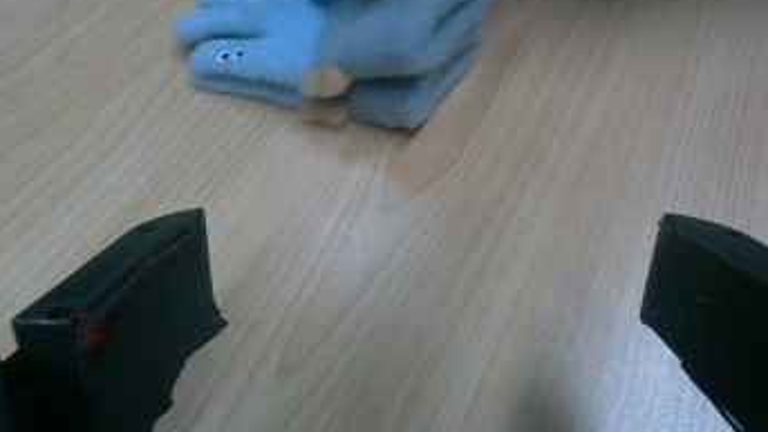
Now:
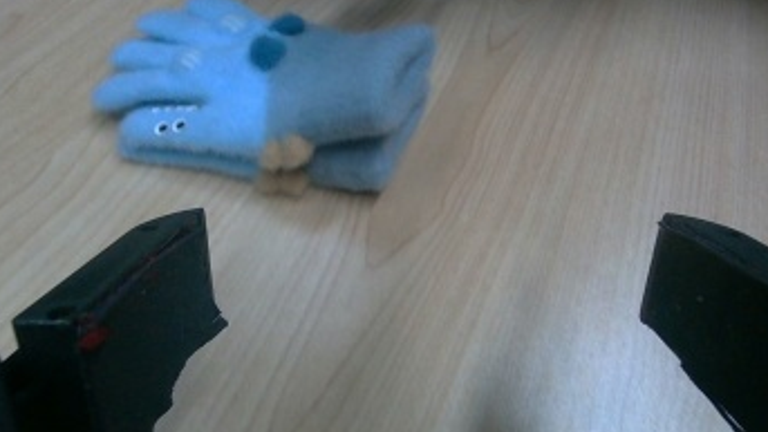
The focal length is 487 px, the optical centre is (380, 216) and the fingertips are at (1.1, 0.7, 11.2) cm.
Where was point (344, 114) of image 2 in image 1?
[378, 50]
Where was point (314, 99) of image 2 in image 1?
[355, 34]
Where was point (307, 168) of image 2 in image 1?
[347, 101]
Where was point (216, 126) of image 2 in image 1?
[269, 56]
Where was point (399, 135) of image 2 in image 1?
[441, 78]
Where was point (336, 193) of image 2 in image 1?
[374, 128]
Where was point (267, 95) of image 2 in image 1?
[317, 29]
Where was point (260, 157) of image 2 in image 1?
[302, 85]
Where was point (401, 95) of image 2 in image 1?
[442, 37]
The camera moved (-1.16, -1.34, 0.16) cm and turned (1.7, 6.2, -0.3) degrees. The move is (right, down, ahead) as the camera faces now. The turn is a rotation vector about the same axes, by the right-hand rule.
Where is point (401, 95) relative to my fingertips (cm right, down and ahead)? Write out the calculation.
In image 1: (442, 37)
Lens distortion: small
Without the rotation = (442, 37) rotated by (-1.7, -6.2, 0.3) degrees = (389, 55)
Disparity in y = 55 − 95 = -40 px
Pixels from centre = 55 − 216 = -161 px
Depth = (focal length × move down − pixels from centre × move ahead) ÷ disparity = (487 × (-1.34) − (-161) × 0.16) ÷ (-40) = (-652.58 − (-25.76)) ÷ (-40) = -626.82 ÷ (-40) = 15.7 cm
Right of the camera = (x − centre x) × depth ÷ focal length = (401 − 380) × 15.7 ÷ 487 = 0.7 cm
Down from the camera = (y − centre y) × depth ÷ focal length = (95 − 216) × 15.7 ÷ 487 = -3.9 cm
From the fingertips = (right, down, depth) − fingertips = (0.7, -3.9, 15.7) − (1.1, 0.7, 11.2) = (-0.4, -4.6, 4.5) cm
Would the fingertips close on that exact spot? no
